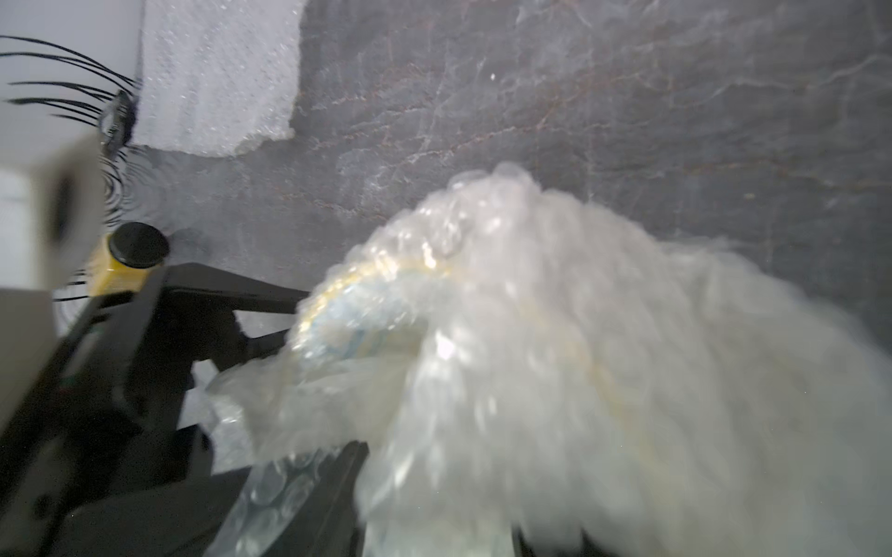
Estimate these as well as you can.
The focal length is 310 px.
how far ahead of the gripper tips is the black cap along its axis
9.0 inches
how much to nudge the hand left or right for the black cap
11.9 inches left
